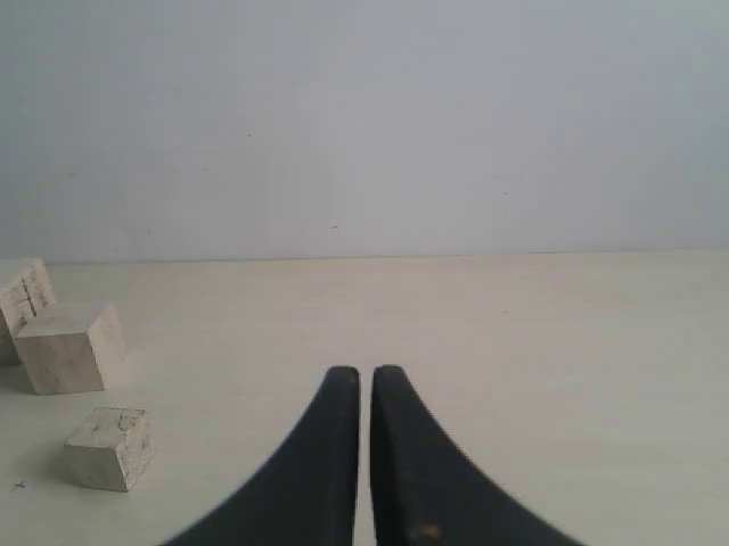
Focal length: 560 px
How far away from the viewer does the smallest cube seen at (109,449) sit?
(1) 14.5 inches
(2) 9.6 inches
(1) 14.5 inches

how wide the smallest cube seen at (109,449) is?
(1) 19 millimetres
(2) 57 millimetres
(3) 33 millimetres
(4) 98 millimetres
(2) 57 millimetres

